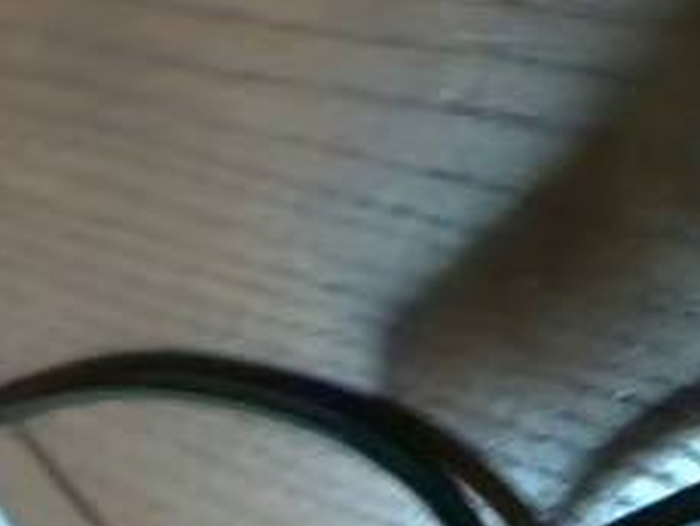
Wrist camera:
Tell me the distance from the viewpoint to the spot at <93, 368>. [cm] Just the number. -> 13.4
what depth is the spot at <243, 65> at
[cm] Just the number. -> 10.5
How far away does the spot at <136, 203> sit from the point where this was shot (cm)? Just the number. -> 12.0
Can you tell how far the spot at <53, 178> is from the camera (cm)? Just the number. -> 12.6
How far apart are the spot at <136, 203> and the spot at <618, 50> in real space, point to point (cm)? Just the number. -> 6.1
